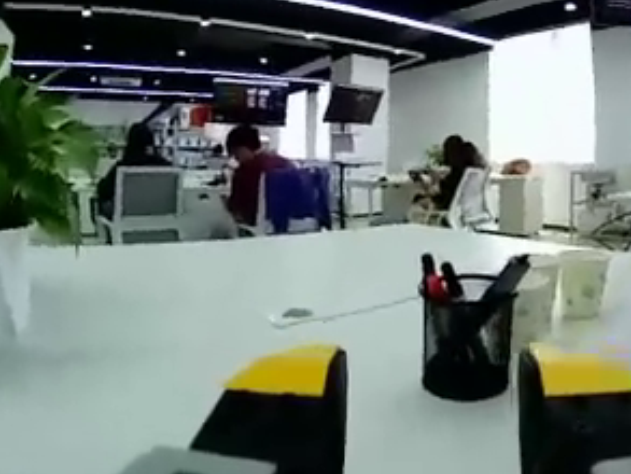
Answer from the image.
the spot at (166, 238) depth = 110.4 in
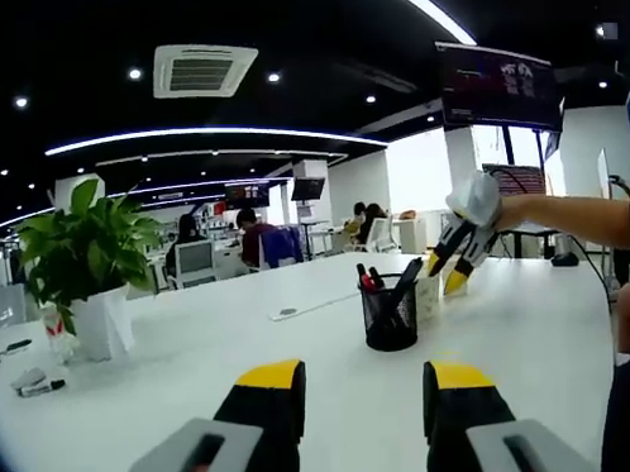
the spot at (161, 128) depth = 126.6 in
